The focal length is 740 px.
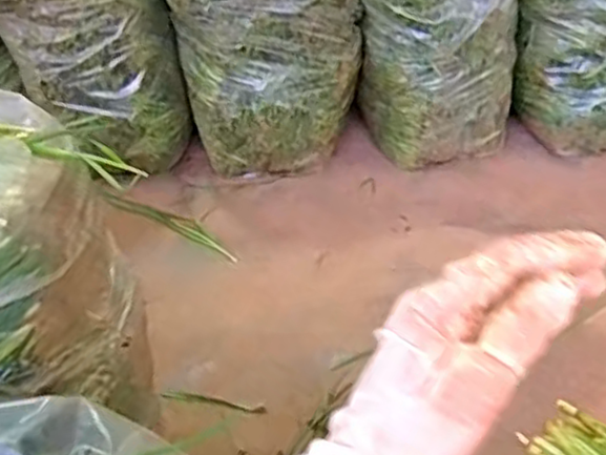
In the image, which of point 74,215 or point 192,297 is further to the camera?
point 192,297

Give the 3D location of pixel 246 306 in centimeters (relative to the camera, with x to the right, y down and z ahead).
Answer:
(-8.6, 11.9, 115.8)

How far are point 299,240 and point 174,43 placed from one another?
0.496m

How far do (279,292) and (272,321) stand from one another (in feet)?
0.192

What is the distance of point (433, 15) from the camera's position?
4.242ft

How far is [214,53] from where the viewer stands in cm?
135.0

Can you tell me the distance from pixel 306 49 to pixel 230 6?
16.0cm

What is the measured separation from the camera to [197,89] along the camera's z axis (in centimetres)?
140.2

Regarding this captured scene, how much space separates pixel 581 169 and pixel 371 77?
1.489 feet

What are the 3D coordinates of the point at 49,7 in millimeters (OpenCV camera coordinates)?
(-439, -384, 1285)

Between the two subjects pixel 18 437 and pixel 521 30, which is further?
pixel 521 30

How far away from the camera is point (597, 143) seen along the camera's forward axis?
4.719 ft

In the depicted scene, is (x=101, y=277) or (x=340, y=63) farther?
(x=340, y=63)

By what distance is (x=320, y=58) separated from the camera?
137.0 centimetres

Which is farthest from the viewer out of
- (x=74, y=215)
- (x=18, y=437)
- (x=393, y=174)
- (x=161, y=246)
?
(x=393, y=174)

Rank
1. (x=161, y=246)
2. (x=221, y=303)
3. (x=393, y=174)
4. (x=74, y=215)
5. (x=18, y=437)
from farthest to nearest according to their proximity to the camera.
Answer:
(x=393, y=174) → (x=161, y=246) → (x=221, y=303) → (x=74, y=215) → (x=18, y=437)

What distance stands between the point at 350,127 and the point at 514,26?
0.396m

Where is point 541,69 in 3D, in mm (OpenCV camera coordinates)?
(468, -309, 1416)

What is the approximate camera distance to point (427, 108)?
4.489ft

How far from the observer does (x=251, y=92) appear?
136.6 cm

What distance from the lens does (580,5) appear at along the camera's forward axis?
4.321 ft

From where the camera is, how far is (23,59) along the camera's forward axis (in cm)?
133.0

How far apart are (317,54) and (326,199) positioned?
10.69 inches
